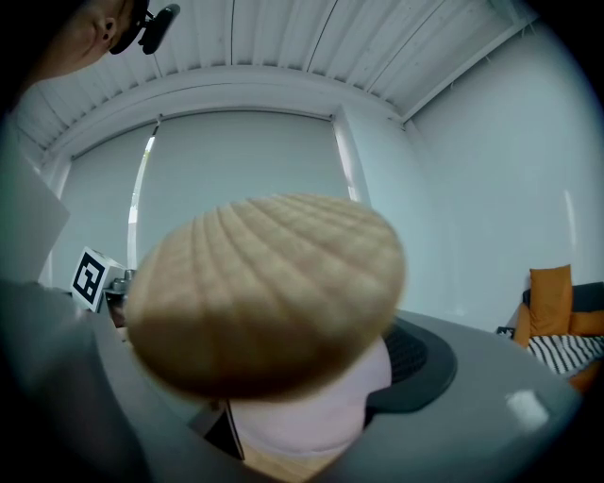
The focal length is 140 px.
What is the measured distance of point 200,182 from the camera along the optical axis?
2.786 feet

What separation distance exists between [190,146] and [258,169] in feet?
2.095

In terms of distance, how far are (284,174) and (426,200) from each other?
1.422 m

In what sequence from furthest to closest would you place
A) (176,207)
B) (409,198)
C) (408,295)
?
(409,198), (408,295), (176,207)

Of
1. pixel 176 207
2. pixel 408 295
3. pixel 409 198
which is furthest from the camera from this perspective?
pixel 409 198

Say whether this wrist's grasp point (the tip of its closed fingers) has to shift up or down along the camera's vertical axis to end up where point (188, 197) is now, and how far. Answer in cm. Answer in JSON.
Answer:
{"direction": "up", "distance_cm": 33.8}

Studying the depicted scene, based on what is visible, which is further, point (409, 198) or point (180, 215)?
point (409, 198)

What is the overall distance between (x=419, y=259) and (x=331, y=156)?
117.8 centimetres

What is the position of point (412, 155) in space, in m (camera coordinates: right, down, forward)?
(1.272, -0.971, 1.276)

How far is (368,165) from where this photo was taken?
0.992 meters

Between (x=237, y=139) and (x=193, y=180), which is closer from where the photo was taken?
(x=193, y=180)

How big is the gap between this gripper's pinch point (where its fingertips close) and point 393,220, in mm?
1115

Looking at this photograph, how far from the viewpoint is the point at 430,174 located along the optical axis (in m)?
1.213

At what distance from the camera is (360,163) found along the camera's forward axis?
39.16 inches

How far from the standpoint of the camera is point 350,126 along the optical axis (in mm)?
1032

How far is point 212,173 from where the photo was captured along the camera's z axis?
879 millimetres

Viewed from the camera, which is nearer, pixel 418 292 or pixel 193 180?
pixel 193 180

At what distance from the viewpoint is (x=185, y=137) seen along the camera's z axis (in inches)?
33.30

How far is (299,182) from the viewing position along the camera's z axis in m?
1.029

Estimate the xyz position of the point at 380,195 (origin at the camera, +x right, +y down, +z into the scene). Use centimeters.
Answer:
(57.9, -32.1, 97.1)

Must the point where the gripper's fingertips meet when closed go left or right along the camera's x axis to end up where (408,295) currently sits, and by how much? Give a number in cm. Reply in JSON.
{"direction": "right", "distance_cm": 81.2}

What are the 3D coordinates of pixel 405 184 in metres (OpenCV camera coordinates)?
(0.935, -0.497, 1.101)

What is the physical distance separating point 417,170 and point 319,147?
1127 mm

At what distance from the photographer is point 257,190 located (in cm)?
94.3

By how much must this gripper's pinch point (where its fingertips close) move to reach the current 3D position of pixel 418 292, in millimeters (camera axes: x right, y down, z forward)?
(959, 401, 843)

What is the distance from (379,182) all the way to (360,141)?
15.69 inches

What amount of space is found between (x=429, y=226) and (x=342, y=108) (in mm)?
1441
